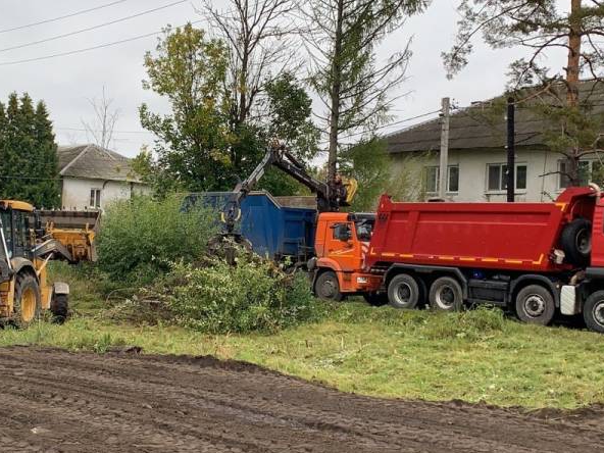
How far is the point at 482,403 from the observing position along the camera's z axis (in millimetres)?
9210

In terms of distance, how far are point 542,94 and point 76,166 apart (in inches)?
1473

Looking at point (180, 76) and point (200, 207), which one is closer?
point (200, 207)

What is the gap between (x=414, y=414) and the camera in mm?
8340

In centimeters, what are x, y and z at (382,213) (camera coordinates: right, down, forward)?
(178, -29, 1927)

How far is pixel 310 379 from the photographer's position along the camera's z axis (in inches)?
404

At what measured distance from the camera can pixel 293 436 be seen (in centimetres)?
712

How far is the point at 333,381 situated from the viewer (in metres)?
10.2

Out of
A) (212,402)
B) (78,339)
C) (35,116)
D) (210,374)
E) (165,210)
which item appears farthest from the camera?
(35,116)

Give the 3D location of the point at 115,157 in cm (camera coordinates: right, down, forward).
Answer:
(-1309, -484, 5799)

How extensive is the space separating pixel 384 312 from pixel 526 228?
130 inches

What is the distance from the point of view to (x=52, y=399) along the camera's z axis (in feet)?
26.7

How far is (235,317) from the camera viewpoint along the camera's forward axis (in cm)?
1504

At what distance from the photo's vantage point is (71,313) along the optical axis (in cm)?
1695

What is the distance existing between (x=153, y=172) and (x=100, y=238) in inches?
406

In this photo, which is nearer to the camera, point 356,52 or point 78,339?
point 78,339

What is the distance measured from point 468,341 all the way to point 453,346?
449 mm

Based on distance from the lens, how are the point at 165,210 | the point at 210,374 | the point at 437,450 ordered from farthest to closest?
the point at 165,210 → the point at 210,374 → the point at 437,450

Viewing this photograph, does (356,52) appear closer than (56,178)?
Yes

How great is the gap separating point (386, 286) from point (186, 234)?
185 inches

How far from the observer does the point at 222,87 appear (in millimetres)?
29034

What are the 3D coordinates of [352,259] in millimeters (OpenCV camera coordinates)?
(1182, 790, 20336)

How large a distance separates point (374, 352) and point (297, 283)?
4073 millimetres
